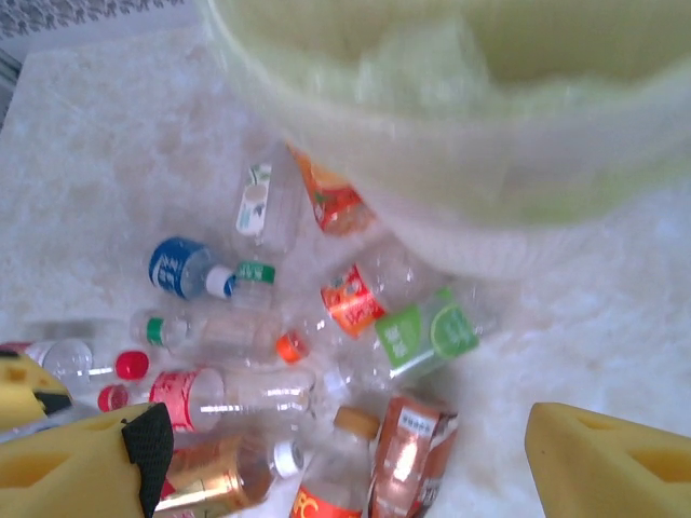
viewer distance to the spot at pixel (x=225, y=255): 0.497 metres
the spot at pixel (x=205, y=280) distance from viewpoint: 0.444 metres
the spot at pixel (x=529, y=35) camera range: 0.357 metres
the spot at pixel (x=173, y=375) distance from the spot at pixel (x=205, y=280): 0.099 metres
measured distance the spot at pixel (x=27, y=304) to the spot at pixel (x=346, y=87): 0.620 metres
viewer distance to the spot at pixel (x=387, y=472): 0.334 metres
